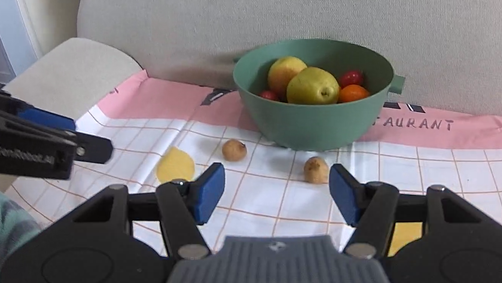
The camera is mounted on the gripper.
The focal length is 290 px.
If someone slid the green bowl at (304, 127) over to the red fruit at (350, 77), would it travel up or down in the frame? Answer: Up.
Is the width of the green bowl at (304, 127) too great for fingers that open to 380 millimeters? Answer: No.
